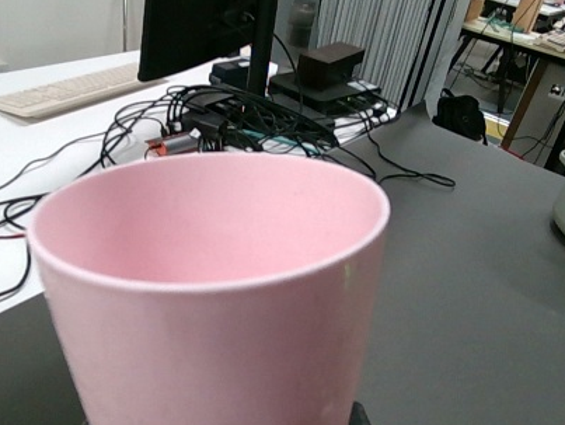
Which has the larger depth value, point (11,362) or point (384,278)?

point (384,278)

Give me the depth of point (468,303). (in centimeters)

78.4

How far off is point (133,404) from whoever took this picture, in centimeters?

9.1

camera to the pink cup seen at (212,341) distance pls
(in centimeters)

8.1

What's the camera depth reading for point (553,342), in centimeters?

74.0

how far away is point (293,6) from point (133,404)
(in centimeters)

149.0

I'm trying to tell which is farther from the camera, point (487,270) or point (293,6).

point (293,6)

